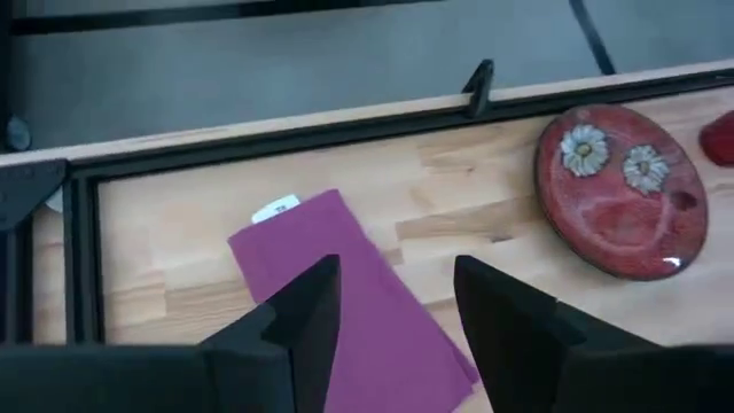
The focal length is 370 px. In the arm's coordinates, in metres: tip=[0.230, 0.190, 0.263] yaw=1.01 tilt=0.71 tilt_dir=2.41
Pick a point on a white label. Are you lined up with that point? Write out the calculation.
White label: at (287, 202)
Going straight down, the gripper lands at: (341, 324)
Gap right in the picture ≈ -0.059 m
Gap up in the picture ≈ 0.121 m
Picture right, in the arm's axes = (cos(yaw), sin(yaw)) = (cos(1.01), sin(1.01)) = (0.532, 0.847)
Picture up, in the arm's axes = (-sin(yaw), cos(yaw)) = (-0.847, 0.532)
Move = gap right * picture right + gap up * picture up = -0.059 * (0.532, 0.847) + 0.121 * (-0.847, 0.532) = (-0.134, 0.014) m
Goal = tip + move = (0.230, 0.190) + (-0.134, 0.014) = (0.096, 0.204) m
Length of the move = sqrt((-0.134)^2 + 0.014^2) = 0.135 m
Lined up (within 0.02 m)? 0.135 >= 0.02, so no
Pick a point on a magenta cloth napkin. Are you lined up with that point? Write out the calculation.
Magenta cloth napkin: at (404, 372)
Going straight down, the gripper lands at: (341, 324)
Gap right in the picture ≈ 0.061 m
Gap up in the picture ≈ -0.043 m
Picture right, in the arm's axes = (cos(yaw), sin(yaw)) = (cos(1.01), sin(1.01)) = (0.532, 0.847)
Picture up, in the arm's axes = (-sin(yaw), cos(yaw)) = (-0.847, 0.532)
Move = gap right * picture right + gap up * picture up = 0.061 * (0.532, 0.847) + (-0.043) * (-0.847, 0.532) = (0.069, 0.029) m
Goal = tip + move = (0.230, 0.190) + (0.069, 0.029) = (0.299, 0.219) m
Length of the move = sqrt(0.069^2 + 0.029^2) = 0.075 m
Lined up (within 0.02 m)? 0.075 >= 0.02, so no
